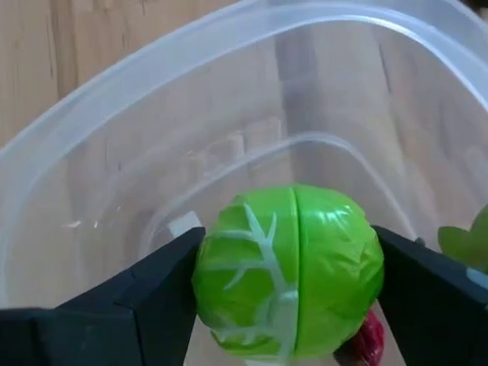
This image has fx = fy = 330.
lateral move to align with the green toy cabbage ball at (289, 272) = 0.4 centimeters left
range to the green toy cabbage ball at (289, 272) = 7.5 centimeters
